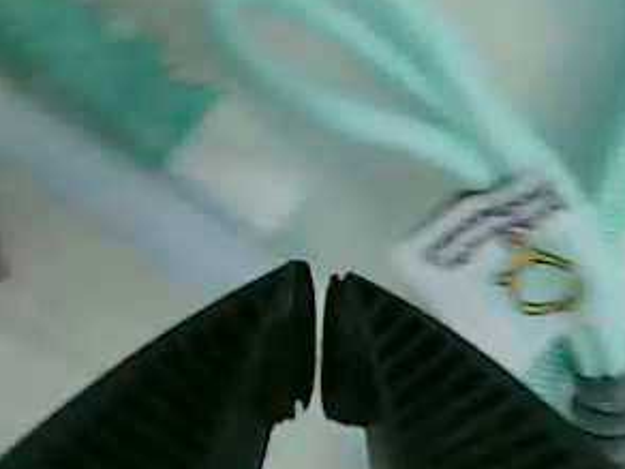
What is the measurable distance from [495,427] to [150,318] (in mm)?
102

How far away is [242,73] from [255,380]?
0.080m

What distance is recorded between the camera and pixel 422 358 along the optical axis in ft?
0.362

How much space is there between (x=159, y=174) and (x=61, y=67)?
2.4 cm

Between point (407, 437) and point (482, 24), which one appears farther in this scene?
point (482, 24)

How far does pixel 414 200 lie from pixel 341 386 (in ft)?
0.232

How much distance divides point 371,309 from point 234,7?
0.078m

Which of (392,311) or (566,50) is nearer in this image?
(392,311)

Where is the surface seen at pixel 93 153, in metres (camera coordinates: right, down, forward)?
(-0.036, -0.013, 0.159)

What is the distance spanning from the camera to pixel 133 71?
0.160m

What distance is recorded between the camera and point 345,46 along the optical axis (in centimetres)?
17.4

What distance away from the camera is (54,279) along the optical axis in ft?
0.603

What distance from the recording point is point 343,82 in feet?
0.585

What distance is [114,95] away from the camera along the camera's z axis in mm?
160

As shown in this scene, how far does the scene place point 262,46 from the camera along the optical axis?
176 millimetres

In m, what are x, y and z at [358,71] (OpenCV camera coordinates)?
(0.009, -0.030, 0.178)

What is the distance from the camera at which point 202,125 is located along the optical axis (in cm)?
16.3

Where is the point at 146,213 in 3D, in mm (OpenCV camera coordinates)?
(-27, -4, 161)

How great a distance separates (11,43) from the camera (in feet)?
0.521

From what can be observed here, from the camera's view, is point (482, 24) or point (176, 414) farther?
point (482, 24)

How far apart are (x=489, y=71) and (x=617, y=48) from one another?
26mm
